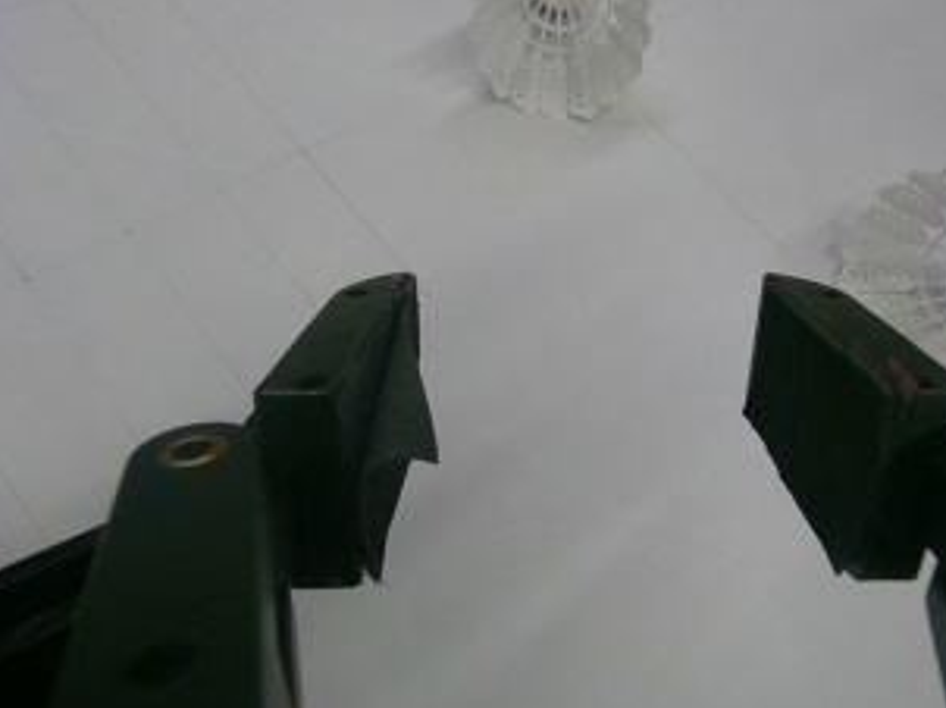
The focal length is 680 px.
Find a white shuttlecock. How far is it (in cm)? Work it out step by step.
Pixel: (562, 42)
Opposite edges: (480, 56), (640, 56)
Apparent size = 640 - 480 = 160 px
Real size ≈ 5.9 cm
Distance = focal length × real size / apparent size = 680 × 5.9 / 160 = 25.1 cm
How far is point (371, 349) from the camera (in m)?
0.09
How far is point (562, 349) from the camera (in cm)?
22.0
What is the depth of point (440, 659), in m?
0.17
